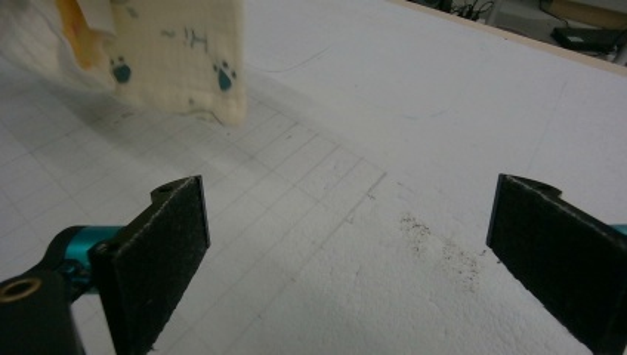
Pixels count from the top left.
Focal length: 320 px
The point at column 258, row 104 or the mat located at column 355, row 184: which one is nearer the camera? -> That would be the mat located at column 355, row 184.
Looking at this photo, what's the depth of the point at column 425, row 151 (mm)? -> 230 mm.
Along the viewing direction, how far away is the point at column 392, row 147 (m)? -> The depth is 0.232 m.
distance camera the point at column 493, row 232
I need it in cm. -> About 9.7 cm from the camera.
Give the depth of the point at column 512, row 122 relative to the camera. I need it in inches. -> Somewhere near 10.1 in.
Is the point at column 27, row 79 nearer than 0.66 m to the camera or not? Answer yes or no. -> Yes.
